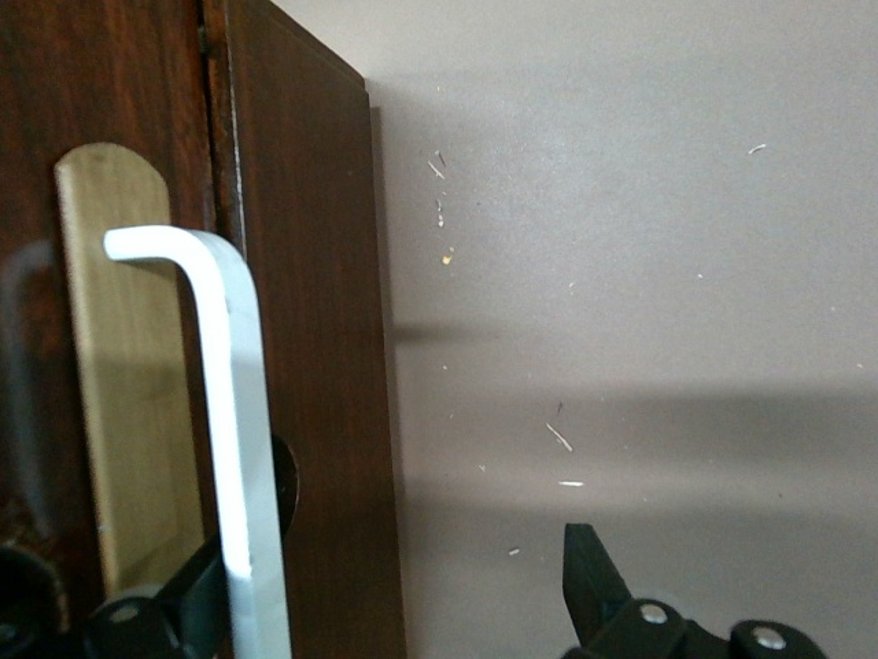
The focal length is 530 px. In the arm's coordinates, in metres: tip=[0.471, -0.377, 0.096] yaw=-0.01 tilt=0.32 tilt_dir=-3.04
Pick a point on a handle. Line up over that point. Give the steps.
Handle: pixel (227, 413)
Going straight down, the gripper lands at: (488, 434)
Offset right in the picture ≈ -0.024 m
Offset up in the picture ≈ 0.051 m
Picture right, in the arm's axes = (cos(yaw), sin(yaw)) = (cos(-0.01), sin(-0.01)) = (1.000, -0.010)
Picture up, in the arm's axes = (-sin(yaw), cos(yaw)) = (0.010, 1.000)
Move = offset right × picture right + offset up × picture up = -0.024 × (1.000, -0.010) + 0.051 × (0.010, 1.000) = (-0.023, 0.051) m
Target = tip + move = (0.471, -0.377) + (-0.023, 0.051) = (0.448, -0.326) m
Distance to move = √((-0.023)² + 0.051²) = 0.056 m
Lined up before moving (within 0.02 m)? 0.056 ≥ 0.02, so no
